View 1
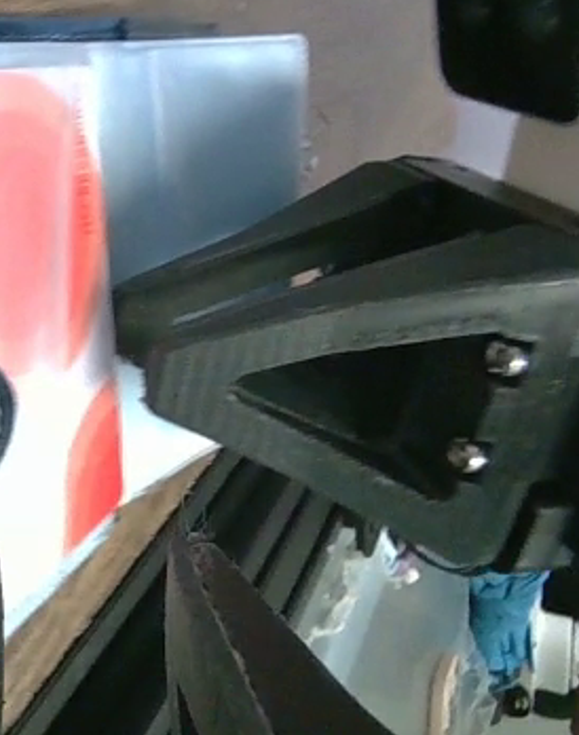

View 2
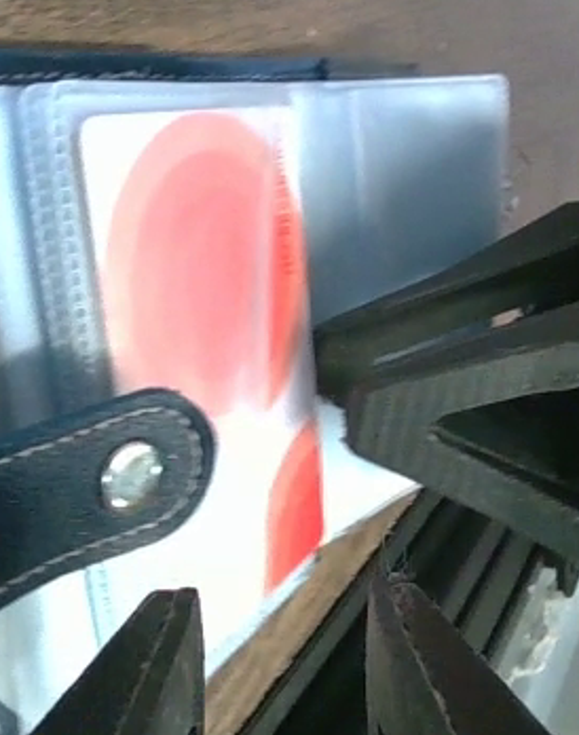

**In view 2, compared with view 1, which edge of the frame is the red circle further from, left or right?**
left

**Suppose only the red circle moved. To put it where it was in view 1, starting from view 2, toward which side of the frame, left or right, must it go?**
left

